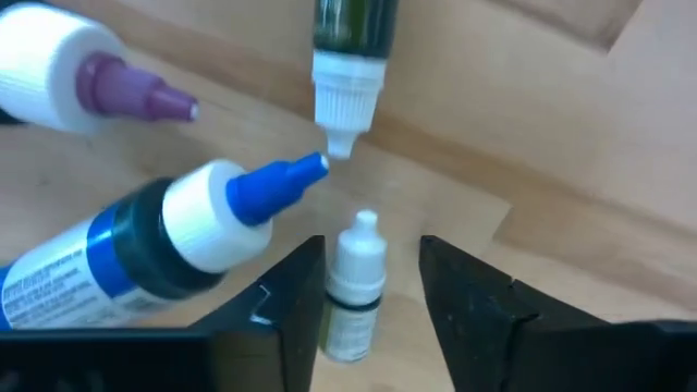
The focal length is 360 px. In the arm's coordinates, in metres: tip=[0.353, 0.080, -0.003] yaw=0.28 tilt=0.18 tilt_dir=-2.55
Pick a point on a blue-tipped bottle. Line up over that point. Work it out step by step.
Blue-tipped bottle: pixel (142, 256)
Where the gripper would land: (382, 255)
Error right in the image ≈ -0.054 m
Error up in the image ≈ 0.015 m
Image right, in the arm's axes = (cos(yaw), sin(yaw)) = (cos(0.28), sin(0.28)) = (0.961, 0.276)
Image up, in the arm's axes = (-sin(yaw), cos(yaw)) = (-0.276, 0.961)
Move = error right · image right + error up · image up = -0.054 · (0.961, 0.276) + 0.015 · (-0.276, 0.961) = (-0.056, 0.000) m
New position = tip + move = (0.353, 0.080) + (-0.056, 0.000) = (0.297, 0.080) m
Distance to move = √((-0.056)² + 0.000²) = 0.056 m
Lined up to begin with (within 0.02 m)? 0.056 ≥ 0.02, so no
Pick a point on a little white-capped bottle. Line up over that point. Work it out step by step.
Little white-capped bottle: pixel (351, 284)
Where the gripper would land: (382, 255)
Error right in the image ≈ -0.008 m
Error up in the image ≈ -0.004 m
Image right, in the arm's axes = (cos(yaw), sin(yaw)) = (cos(0.28), sin(0.28)) = (0.961, 0.276)
Image up, in the arm's axes = (-sin(yaw), cos(yaw)) = (-0.276, 0.961)
Move = error right · image right + error up · image up = -0.008 · (0.961, 0.276) + (-0.004) · (-0.276, 0.961) = (-0.007, -0.006) m
New position = tip + move = (0.353, 0.080) + (-0.007, -0.006) = (0.346, 0.074) m
Distance to move = √((-0.007)² + (-0.006)²) = 0.009 m
Lined up to begin with (within 0.02 m)? 0.009 < 0.02, so yes
